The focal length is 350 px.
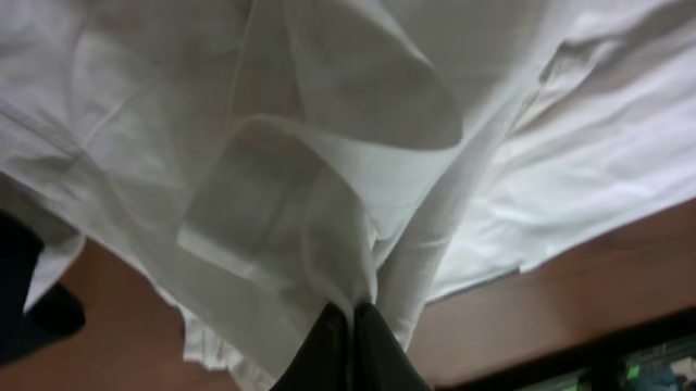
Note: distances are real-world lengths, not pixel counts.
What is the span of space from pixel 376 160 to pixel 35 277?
0.149m

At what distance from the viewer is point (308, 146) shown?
16.3cm

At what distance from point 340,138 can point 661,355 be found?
1.449 feet

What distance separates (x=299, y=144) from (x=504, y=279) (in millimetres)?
185

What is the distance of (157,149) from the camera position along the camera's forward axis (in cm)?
15.5

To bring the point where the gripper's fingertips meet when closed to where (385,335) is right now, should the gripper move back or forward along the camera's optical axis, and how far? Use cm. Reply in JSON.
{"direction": "back", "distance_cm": 2.3}

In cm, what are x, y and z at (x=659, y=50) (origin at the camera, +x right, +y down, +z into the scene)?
(14.6, -6.9, 16.6)

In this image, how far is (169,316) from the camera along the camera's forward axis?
0.737 ft

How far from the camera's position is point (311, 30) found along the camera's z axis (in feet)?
0.439

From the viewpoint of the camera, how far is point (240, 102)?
0.148 meters

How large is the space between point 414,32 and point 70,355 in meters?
0.288

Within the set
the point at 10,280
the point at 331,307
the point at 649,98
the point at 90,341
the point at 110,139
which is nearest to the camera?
the point at 331,307

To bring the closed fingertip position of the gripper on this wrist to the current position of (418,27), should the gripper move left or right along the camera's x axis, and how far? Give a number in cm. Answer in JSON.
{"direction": "right", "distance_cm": 2.8}

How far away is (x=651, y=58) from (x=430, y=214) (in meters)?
0.129

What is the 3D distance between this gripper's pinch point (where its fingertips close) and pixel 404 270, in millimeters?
115

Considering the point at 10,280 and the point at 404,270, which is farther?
the point at 404,270

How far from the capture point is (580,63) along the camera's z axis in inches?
6.20

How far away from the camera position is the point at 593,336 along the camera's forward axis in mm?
336

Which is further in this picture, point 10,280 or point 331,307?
point 10,280

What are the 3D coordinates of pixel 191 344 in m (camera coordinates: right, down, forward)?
(-0.106, 0.100, 0.234)

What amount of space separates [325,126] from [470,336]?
0.235 metres

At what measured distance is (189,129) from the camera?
0.152m

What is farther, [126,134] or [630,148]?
[630,148]

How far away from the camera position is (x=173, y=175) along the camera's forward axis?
16.2cm

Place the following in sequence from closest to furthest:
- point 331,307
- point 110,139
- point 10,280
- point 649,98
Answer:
point 331,307, point 10,280, point 110,139, point 649,98

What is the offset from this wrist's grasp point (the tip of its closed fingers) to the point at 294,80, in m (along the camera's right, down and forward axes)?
(-0.022, -0.081, 0.049)

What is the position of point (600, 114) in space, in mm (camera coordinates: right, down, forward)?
(129, -42, 181)
